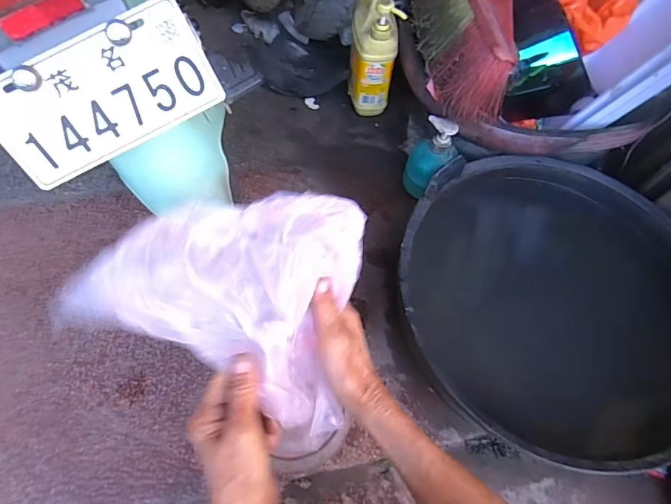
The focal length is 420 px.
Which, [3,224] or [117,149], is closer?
[117,149]

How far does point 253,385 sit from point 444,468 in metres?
0.17

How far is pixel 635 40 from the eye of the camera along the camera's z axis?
62.6 cm

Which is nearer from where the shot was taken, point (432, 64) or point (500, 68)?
point (500, 68)

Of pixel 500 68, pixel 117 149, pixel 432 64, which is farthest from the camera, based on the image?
pixel 432 64

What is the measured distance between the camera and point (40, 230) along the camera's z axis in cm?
70.1

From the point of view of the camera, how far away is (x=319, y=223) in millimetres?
357

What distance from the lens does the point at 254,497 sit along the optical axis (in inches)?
12.38

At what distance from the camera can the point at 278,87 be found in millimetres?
871

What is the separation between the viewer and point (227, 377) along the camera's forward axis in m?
0.35

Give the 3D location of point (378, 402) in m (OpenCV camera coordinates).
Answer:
(0.036, 0.129, 0.370)

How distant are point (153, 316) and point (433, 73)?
512 mm

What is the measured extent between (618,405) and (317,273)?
2.165 ft

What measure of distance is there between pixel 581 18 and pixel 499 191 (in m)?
0.64

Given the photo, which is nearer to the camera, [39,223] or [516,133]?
[516,133]

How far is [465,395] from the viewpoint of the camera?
103.5cm

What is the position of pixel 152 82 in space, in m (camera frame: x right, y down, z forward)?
(-0.157, -0.146, 0.339)

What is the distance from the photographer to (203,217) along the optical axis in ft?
1.22

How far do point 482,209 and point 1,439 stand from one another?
122.1 centimetres

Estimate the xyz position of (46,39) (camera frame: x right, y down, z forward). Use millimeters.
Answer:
(-226, -166, 303)

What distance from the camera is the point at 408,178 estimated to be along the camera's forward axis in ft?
2.45

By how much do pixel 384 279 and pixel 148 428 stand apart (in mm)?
411

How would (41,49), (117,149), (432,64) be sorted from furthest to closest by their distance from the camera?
(432,64), (117,149), (41,49)
